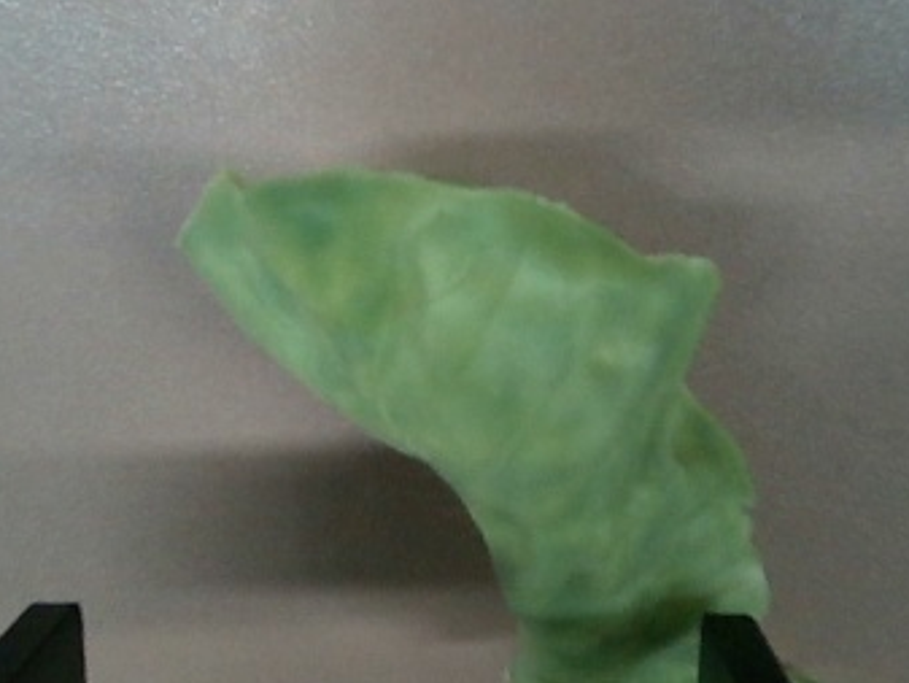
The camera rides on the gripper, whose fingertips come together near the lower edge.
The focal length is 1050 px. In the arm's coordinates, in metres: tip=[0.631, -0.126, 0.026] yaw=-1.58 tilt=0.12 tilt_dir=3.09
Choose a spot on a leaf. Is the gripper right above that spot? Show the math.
Leaf: at (519, 417)
Spot straight below the gripper: (403, 571)
Error right in the picture ≈ 0.019 m
Error up in the picture ≈ 0.049 m
Picture right, in the arm's axes = (cos(yaw), sin(yaw)) = (cos(-1.58), sin(-1.58)) = (-0.009, -1.000)
Picture up, in the arm's axes = (-sin(yaw), cos(yaw)) = (1.000, -0.009)
Move = error right × picture right + error up × picture up = 0.019 × (-0.009, -1.000) + 0.049 × (1.000, -0.009) = (0.049, -0.019) m
Goal = tip + move = (0.631, -0.126) + (0.049, -0.019) = (0.680, -0.145) m
Distance to move = √(0.049² + (-0.019)²) = 0.053 m
Lined up (within 0.02 m)? 0.053 ≥ 0.02, so no
